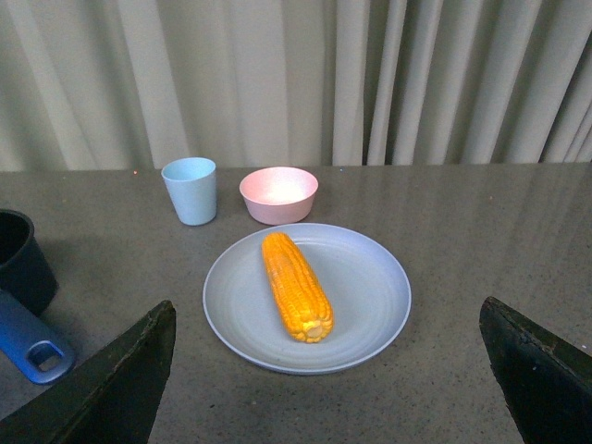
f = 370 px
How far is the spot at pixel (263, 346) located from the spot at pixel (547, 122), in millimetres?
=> 658 millimetres
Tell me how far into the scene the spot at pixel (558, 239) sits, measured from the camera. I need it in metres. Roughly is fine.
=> 0.52 metres
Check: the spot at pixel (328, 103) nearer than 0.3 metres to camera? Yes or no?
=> no
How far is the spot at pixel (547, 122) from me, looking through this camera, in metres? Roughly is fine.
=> 0.67 metres
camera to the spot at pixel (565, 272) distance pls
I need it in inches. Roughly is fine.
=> 18 inches
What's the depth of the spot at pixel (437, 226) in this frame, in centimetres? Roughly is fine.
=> 55 centimetres
